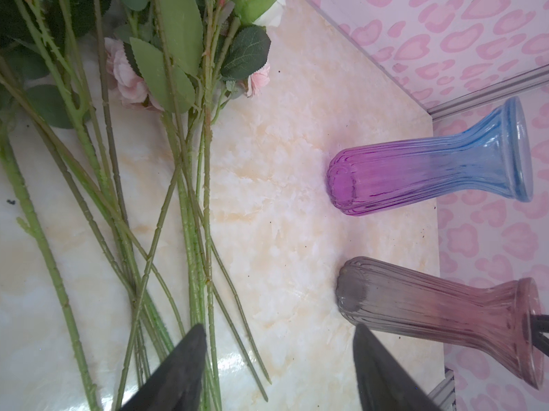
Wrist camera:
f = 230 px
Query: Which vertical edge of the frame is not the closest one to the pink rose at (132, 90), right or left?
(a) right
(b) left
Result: (a) right
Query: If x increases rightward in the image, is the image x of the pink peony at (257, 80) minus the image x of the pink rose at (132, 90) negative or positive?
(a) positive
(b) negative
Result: (a) positive
